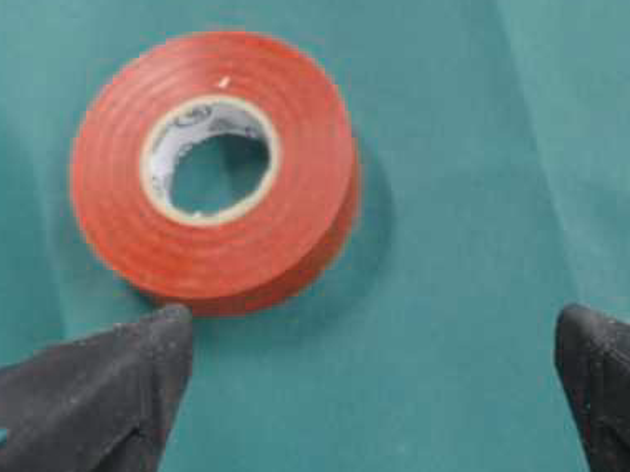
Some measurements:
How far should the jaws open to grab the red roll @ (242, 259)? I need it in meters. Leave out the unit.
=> 0.075
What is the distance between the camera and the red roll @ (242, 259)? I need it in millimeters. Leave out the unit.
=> 260
